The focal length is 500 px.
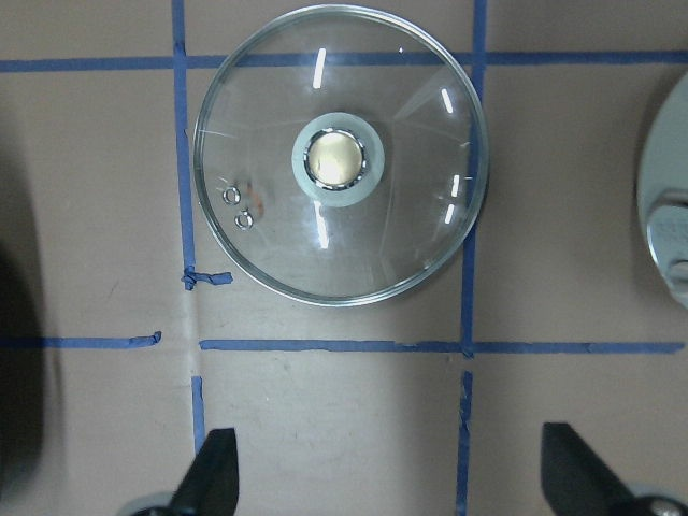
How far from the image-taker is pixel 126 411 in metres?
0.450

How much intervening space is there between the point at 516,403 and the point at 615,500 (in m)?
0.344

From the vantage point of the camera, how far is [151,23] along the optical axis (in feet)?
1.291

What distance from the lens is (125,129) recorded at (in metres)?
0.408

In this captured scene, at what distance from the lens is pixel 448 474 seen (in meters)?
0.448

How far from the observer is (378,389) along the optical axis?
43.7 centimetres

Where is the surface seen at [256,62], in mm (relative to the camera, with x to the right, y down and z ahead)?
(-73, -154, 395)

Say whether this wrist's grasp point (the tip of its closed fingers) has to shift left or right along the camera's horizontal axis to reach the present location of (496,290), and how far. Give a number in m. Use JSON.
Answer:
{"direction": "right", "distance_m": 0.112}

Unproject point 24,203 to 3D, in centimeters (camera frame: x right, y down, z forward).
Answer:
(-27.6, -4.5, 42.2)

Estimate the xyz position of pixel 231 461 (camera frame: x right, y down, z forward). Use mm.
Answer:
(-33, 58, 140)

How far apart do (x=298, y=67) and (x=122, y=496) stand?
419 millimetres

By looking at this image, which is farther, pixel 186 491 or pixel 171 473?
pixel 171 473

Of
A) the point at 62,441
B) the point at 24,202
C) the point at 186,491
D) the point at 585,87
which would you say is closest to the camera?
the point at 186,491

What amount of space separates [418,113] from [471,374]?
22.5 cm

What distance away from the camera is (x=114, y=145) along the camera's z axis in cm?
41.1

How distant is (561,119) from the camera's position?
0.394 meters

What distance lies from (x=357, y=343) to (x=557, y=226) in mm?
193

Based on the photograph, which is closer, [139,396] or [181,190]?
[181,190]

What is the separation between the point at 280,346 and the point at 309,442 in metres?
0.093

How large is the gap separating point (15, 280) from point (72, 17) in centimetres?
22.6

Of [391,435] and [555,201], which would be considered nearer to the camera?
[555,201]

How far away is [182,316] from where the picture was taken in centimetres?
43.3

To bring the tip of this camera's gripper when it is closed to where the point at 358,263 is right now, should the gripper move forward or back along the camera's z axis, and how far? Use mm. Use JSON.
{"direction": "forward", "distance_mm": 259}

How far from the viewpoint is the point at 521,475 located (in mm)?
445

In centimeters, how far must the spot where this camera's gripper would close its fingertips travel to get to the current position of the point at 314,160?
22.8

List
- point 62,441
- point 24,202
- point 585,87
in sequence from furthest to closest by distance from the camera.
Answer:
point 62,441 > point 24,202 > point 585,87

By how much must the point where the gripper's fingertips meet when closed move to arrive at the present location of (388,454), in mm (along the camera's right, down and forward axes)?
(24, 119, 286)
